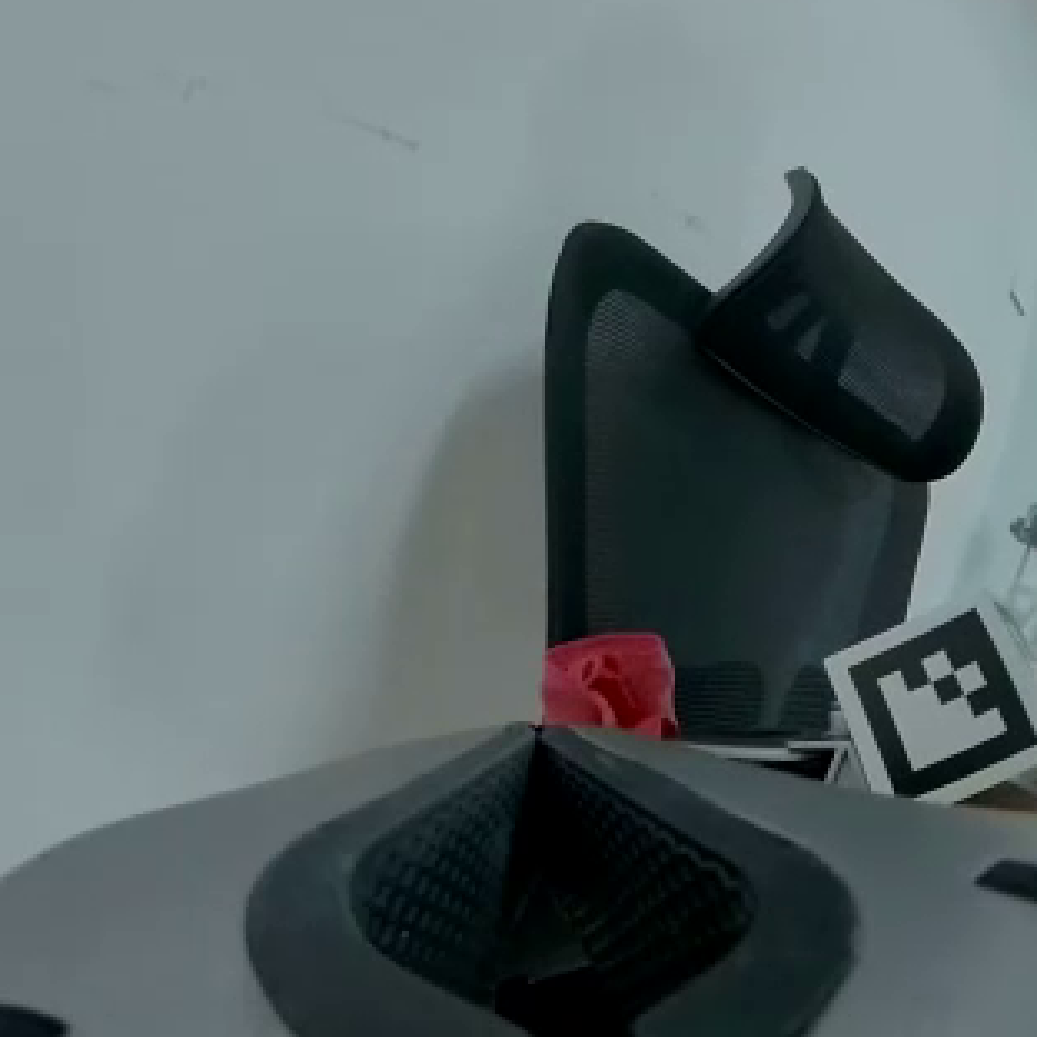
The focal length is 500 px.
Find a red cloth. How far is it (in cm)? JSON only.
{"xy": [613, 683], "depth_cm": 24.5}
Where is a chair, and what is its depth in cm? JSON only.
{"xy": [749, 496], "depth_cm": 37.8}
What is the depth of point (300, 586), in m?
0.366
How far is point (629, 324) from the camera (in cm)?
33.2
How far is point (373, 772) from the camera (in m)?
0.082
